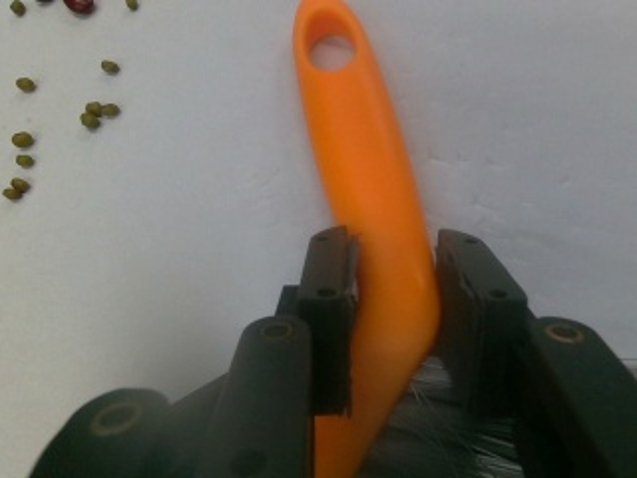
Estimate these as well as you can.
The camera depth at the orange brush @ 371,200 is 9.2 cm.
In this image, pixel 223,285 is behind pixel 347,337 by roughly 4.7 cm.
Out of pixel 544,405 and pixel 536,66, the one further from the camera is pixel 536,66.
Taking depth into account, pixel 536,66 and the orange brush @ 371,200 are 7.8 cm apart.
The estimated depth of pixel 373,26 from the camera is 14.0 cm.
As for pixel 438,323 and pixel 562,130, the farther away is pixel 562,130.
